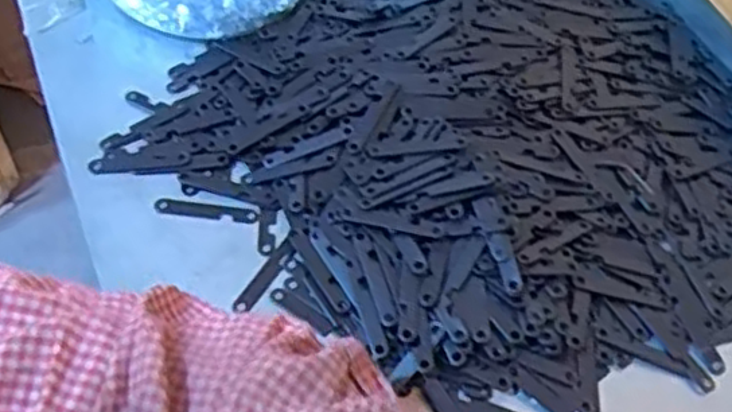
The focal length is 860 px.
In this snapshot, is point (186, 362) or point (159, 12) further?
point (159, 12)

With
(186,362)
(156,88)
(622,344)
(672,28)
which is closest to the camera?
(186,362)

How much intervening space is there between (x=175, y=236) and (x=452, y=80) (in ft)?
0.59

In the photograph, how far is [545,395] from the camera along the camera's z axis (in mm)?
407

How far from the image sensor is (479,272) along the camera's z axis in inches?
16.49

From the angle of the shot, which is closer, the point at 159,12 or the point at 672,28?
the point at 159,12

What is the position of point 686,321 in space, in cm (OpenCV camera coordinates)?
(15.9, 5.6, 44.1)

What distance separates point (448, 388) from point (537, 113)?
16.9 cm

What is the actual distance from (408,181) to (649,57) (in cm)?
19.5

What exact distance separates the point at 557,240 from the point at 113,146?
9.24 inches

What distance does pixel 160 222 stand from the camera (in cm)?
42.6

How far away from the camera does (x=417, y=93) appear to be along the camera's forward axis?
1.566ft

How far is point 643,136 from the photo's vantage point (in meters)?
0.50

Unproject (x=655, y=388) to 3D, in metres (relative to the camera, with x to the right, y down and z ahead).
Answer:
(0.137, 0.085, 0.421)

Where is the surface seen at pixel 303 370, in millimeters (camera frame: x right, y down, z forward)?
(-22, 57, 303)

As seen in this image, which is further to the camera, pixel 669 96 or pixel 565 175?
pixel 669 96

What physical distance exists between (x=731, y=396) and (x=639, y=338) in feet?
0.16

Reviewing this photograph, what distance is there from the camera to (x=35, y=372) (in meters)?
0.30

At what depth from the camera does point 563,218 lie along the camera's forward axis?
0.44 meters

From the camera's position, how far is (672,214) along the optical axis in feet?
1.55

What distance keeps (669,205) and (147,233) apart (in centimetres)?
27.7

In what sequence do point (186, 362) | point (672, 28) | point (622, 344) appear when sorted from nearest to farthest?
1. point (186, 362)
2. point (622, 344)
3. point (672, 28)

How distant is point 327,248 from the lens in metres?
0.43
